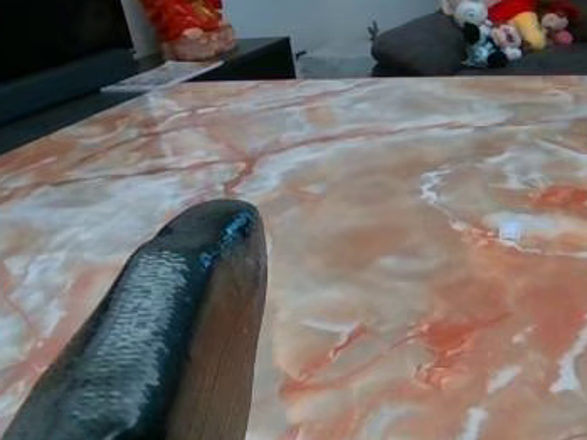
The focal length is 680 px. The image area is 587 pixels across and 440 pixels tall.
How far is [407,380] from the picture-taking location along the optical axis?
32.1cm

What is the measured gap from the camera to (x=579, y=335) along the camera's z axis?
1.076 ft

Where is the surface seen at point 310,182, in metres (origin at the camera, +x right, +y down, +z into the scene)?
(0.014, -0.031, 0.584)

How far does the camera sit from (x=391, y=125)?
696 millimetres

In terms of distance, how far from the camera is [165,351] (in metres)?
0.063

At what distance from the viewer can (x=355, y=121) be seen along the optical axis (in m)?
0.722

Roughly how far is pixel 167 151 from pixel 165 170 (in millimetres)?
65

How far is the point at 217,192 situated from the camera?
59.9cm

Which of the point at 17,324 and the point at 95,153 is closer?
the point at 17,324

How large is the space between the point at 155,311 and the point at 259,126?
2.328 feet

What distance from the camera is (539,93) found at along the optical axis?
712 mm

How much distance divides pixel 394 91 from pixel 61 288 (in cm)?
47.0

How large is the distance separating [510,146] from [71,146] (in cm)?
49.9

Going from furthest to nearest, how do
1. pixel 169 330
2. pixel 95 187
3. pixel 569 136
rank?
1. pixel 95 187
2. pixel 569 136
3. pixel 169 330

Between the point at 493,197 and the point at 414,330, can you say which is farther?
the point at 493,197

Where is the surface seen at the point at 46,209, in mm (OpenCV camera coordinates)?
(-216, -8, 638)

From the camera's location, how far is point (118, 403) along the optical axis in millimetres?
59

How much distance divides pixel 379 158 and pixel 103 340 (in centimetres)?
55.5

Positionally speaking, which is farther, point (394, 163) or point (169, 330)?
point (394, 163)

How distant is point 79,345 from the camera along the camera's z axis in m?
0.066

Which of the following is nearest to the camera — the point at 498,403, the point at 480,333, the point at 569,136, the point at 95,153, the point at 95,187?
the point at 498,403

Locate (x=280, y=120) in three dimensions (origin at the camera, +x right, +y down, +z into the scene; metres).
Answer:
(-0.015, -0.109, 0.776)

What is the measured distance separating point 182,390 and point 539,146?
56.0 cm
